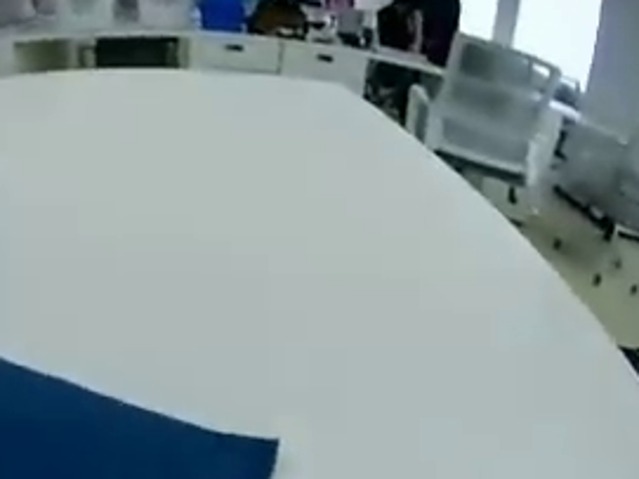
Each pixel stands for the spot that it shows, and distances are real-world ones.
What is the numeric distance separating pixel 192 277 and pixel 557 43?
18.787 feet

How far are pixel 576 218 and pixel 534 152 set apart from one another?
1.535 metres

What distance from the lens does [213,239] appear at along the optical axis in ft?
0.955

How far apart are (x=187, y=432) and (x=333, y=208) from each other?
0.770ft

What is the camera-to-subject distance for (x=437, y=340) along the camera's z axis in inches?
9.53

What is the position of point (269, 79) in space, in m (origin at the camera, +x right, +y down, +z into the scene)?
(-0.076, -0.299, 0.893)

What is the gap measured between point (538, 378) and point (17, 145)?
0.472 m

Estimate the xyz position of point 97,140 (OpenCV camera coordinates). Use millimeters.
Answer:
(-205, -105, 446)

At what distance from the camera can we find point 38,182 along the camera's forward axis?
340 millimetres

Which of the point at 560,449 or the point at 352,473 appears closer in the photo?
the point at 352,473

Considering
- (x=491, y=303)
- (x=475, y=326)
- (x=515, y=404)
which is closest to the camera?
(x=515, y=404)

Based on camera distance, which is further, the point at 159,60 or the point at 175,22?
the point at 159,60

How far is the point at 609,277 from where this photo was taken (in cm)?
247.0

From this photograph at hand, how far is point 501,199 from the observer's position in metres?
2.693

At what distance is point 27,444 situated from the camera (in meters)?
0.134

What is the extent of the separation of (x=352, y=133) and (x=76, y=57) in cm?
281.0

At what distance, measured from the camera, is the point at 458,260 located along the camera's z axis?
33.2 centimetres

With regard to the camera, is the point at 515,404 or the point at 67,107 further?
the point at 67,107

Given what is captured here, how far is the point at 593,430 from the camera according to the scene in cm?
20.7

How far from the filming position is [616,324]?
1986mm

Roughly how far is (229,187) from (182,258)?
0.384 feet

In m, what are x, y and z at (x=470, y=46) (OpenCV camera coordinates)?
(0.608, -0.760, 1.773)

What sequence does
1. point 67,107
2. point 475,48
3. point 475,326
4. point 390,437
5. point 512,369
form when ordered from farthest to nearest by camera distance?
point 475,48 > point 67,107 > point 475,326 > point 512,369 > point 390,437
